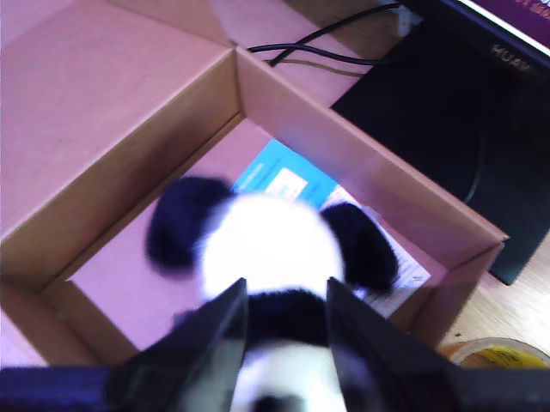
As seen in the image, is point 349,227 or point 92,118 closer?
point 92,118

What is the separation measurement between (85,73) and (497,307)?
0.330 m

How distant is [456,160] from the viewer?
1.003ft

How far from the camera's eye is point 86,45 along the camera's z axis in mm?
303

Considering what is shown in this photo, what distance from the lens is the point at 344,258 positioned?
275 millimetres

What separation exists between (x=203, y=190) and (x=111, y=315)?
103mm

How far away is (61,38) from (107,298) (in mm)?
216

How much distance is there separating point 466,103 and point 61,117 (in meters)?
0.306

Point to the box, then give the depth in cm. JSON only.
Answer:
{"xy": [344, 184], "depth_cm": 29.4}

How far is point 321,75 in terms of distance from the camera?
0.343m

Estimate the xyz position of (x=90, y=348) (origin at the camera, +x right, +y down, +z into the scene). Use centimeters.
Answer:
(-12.0, 9.0, 24.9)

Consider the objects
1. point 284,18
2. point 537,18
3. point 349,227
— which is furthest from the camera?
point 284,18

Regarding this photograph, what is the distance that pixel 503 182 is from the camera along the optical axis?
29.9 cm

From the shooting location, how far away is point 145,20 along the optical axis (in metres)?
0.306

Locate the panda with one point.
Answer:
[271, 245]

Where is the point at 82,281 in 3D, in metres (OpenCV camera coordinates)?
(-0.133, 0.051, 0.265)

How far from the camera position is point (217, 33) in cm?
25.9

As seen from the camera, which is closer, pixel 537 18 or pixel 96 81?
pixel 537 18

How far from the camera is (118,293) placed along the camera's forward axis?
263 millimetres
